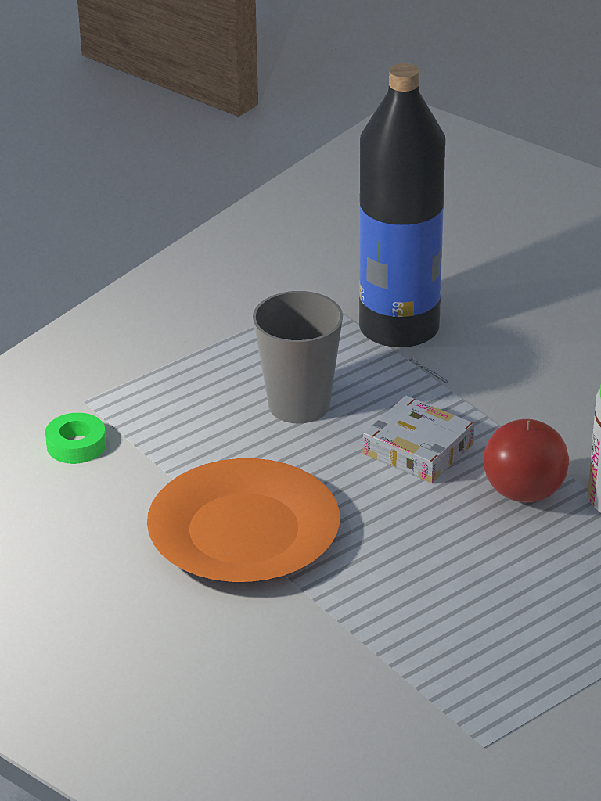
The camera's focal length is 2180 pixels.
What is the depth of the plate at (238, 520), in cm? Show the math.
True size ≈ 18.4 cm
Edges: (147, 520), (339, 520)
Apparent size = 339 − 147 = 192 px
Depth = focal length × true size ÷ apparent size = 2180 × 18.4 ÷ 192 = 208.9 cm
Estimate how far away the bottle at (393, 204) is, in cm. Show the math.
True size ≈ 8.6 cm
Edges: (360, 204), (443, 205)
Apparent size = √((443 − 360)² + (205 − 204)²) = 83 px
Depth = focal length × true size ÷ apparent size = 2180 × 8.6 ÷ 83 = 225.9 cm
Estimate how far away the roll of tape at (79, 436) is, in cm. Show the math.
True size ≈ 5.9 cm
Edges: (46, 441), (105, 434)
Apparent size = √((105 − 46)² + (441 − 434)²) = 59 px
Depth = focal length × true size ÷ apparent size = 2180 × 5.9 ÷ 59 = 218.0 cm
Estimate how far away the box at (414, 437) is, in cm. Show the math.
True size ≈ 9.0 cm
Edges: (377, 421), (459, 456)
Apparent size = √((459 − 377)² + (456 − 421)²) = 89 px
Depth = focal length × true size ÷ apparent size = 2180 × 9.0 ÷ 89 = 220.4 cm
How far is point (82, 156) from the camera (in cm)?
424.0
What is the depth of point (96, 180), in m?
4.168
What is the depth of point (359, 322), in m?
2.369
